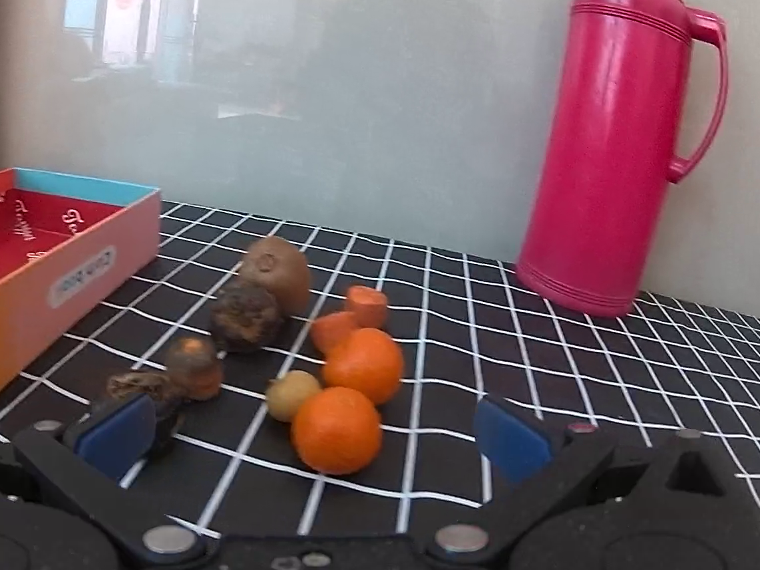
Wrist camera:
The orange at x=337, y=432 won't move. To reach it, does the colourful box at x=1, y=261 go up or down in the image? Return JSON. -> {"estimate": "down"}
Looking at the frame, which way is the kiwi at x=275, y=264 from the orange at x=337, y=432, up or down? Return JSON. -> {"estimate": "up"}
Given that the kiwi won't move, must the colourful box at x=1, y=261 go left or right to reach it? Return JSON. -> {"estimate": "right"}
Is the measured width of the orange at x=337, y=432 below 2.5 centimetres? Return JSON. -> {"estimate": false}
